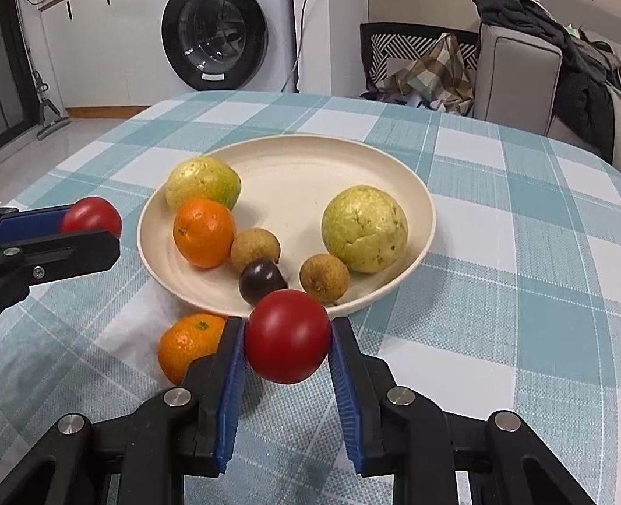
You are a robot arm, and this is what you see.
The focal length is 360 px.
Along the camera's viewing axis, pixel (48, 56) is 1.744m out.
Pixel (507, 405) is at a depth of 0.156m.
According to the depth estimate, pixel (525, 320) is 0.196m from the camera.
